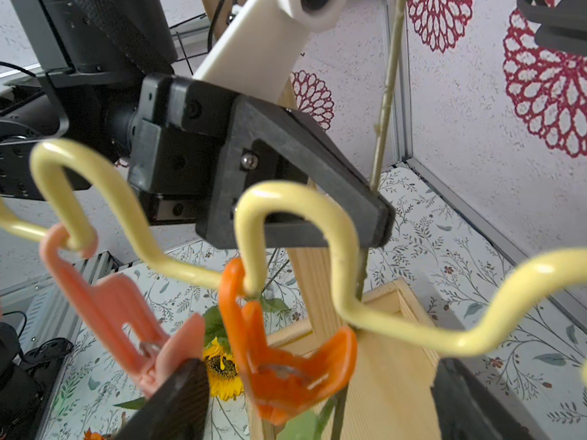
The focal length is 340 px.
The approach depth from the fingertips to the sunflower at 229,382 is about 229 mm.
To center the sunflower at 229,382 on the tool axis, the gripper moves 124 mm to the left and 329 mm down.
